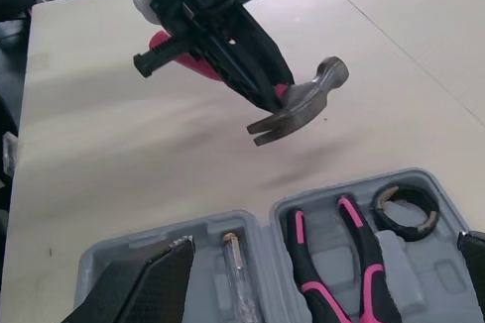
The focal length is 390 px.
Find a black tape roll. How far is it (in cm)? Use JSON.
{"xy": [397, 191], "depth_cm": 28.0}
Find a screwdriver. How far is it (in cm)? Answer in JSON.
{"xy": [246, 314], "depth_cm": 23.3}
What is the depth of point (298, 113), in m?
0.237
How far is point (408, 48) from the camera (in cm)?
43.2
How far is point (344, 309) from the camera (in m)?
0.232
